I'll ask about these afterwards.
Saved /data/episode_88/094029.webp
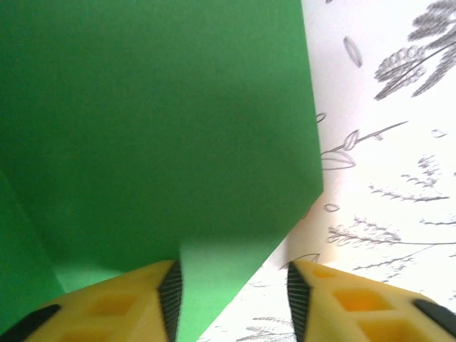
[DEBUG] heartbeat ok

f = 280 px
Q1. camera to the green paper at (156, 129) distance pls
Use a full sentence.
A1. Along the camera's viewing axis, the green paper at (156, 129) is 8.1 cm out.

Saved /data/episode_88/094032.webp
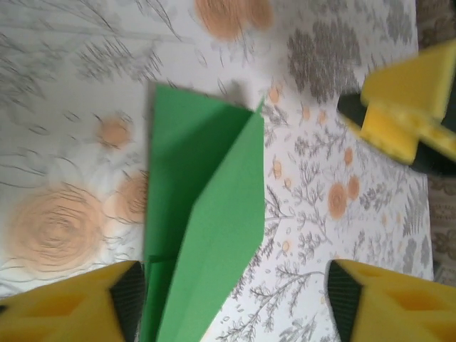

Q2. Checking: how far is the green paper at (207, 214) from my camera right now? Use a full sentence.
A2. The camera is separated from the green paper at (207, 214) by 16.5 cm.

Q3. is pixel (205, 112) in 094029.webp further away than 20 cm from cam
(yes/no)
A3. No.

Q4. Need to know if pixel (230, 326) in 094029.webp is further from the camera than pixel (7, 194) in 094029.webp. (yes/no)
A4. Yes.

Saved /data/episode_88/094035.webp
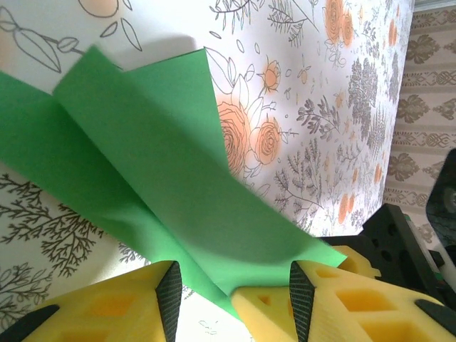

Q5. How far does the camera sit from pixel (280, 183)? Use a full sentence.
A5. Relative to the camera, pixel (280, 183) sits at a depth of 19.2 cm.

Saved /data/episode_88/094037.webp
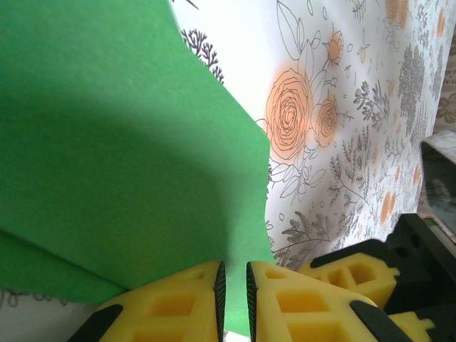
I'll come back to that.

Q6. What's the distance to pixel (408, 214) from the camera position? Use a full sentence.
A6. The camera's distance to pixel (408, 214) comes out to 14.9 cm.

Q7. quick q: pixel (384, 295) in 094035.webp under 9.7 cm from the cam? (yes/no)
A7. Yes.

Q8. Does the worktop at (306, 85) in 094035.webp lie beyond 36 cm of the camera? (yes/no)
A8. No.

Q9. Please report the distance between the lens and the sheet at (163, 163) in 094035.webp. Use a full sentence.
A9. The sheet at (163, 163) in 094035.webp sits 8.2 cm from the camera.

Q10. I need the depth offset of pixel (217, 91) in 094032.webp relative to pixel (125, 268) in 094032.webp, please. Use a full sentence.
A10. Along the optical axis, pixel (217, 91) in 094032.webp is offset behind pixel (125, 268) in 094032.webp by 11.0 cm.

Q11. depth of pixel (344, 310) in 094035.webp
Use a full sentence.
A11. As far as I can tell, pixel (344, 310) in 094035.webp is 6.0 cm from the camera.

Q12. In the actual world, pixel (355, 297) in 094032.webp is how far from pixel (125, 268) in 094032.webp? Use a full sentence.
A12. The distance from pixel (355, 297) in 094032.webp to pixel (125, 268) in 094032.webp is 6.6 cm.

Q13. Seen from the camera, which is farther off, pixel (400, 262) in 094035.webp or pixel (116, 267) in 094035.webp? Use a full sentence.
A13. Of pixel (400, 262) in 094035.webp and pixel (116, 267) in 094035.webp, the one farther from the camera is pixel (400, 262) in 094035.webp.

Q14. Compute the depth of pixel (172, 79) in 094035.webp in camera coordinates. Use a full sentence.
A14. Pixel (172, 79) in 094035.webp appears at a camera distance of 10.2 cm.

